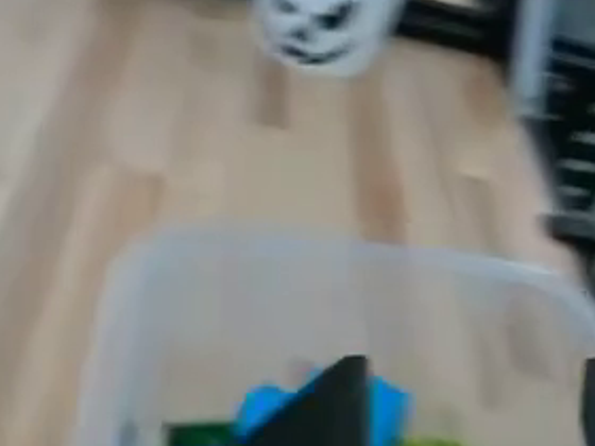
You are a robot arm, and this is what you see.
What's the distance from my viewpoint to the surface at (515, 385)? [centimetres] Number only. 42.3
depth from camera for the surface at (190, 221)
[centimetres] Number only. 47.6
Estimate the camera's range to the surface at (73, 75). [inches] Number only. 22.5
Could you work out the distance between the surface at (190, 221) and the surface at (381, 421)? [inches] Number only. 9.7
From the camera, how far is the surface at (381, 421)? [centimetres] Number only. 26.5
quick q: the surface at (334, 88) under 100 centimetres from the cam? Yes.
